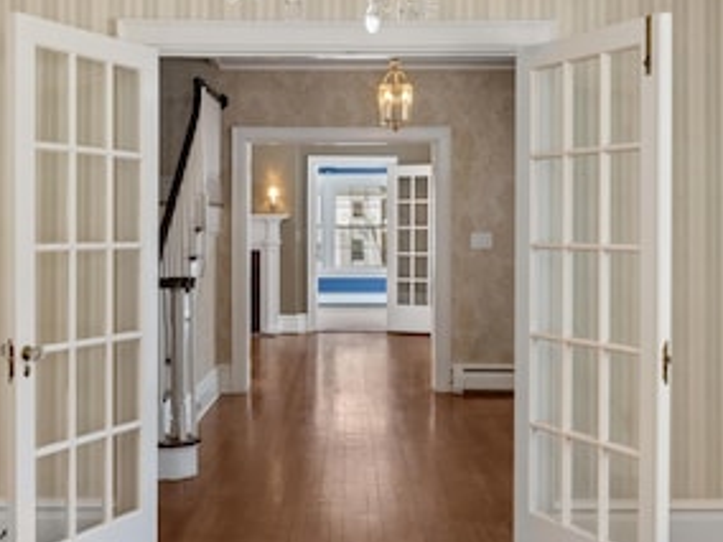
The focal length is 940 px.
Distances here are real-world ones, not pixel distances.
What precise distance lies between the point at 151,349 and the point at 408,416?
3432 mm

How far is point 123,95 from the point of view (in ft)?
12.5

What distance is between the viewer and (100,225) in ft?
12.1

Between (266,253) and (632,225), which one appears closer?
(632,225)

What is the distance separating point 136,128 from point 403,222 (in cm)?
855

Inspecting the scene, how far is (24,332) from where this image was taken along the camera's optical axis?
10.8ft

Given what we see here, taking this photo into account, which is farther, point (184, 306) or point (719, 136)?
point (184, 306)

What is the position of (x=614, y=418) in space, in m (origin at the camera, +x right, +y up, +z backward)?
(0.94, -0.55, -3.52)

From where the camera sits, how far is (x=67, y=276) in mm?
3527

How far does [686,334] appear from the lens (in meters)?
4.04

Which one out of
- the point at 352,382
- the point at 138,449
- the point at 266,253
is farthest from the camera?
the point at 266,253

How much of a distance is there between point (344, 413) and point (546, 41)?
3.86 m

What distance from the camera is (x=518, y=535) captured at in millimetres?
3944

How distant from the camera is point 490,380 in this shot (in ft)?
26.4

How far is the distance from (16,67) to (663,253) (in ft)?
7.69

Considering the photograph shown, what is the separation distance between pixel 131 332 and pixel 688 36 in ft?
8.70

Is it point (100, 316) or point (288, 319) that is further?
point (288, 319)

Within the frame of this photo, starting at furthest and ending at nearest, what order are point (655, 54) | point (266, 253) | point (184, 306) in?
point (266, 253)
point (184, 306)
point (655, 54)

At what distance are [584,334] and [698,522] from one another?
107cm

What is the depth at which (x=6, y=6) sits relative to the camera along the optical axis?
4.00 metres

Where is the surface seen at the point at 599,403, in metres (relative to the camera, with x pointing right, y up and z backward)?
(0.90, -0.50, -3.57)

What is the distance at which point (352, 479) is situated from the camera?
204 inches

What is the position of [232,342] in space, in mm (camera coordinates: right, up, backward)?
(-1091, -603, -7939)
